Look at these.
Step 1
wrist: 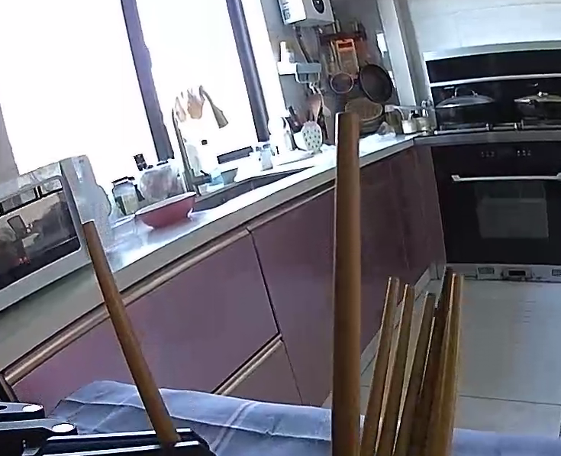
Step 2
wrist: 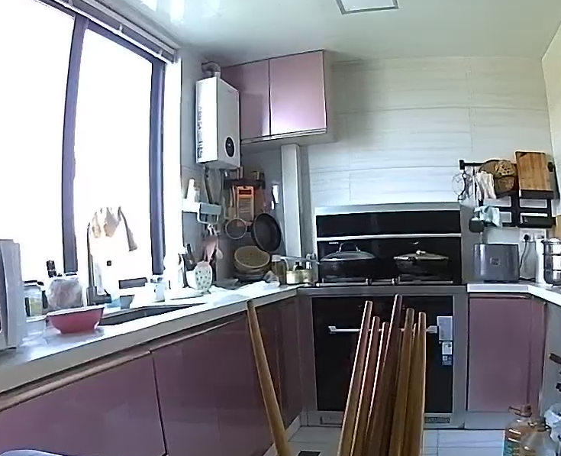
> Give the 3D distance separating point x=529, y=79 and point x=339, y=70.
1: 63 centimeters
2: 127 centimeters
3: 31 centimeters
2
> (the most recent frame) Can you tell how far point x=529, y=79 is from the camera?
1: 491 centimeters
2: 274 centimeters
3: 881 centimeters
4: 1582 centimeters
2
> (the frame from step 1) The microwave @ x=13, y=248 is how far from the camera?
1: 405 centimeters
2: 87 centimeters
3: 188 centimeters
2
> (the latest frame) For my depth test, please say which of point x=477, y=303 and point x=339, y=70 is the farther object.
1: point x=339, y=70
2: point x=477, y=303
1
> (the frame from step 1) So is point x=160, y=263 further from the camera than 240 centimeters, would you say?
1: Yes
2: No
2
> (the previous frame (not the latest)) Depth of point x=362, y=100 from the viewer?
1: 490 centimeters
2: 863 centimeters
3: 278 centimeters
3
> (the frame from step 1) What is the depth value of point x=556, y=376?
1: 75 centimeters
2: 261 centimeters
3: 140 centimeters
3
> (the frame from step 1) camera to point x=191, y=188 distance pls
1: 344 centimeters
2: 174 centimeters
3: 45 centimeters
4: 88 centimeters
2
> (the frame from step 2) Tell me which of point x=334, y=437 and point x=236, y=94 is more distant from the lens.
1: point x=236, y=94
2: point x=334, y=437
1
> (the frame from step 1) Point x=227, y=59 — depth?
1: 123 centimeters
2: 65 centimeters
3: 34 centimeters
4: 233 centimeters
4
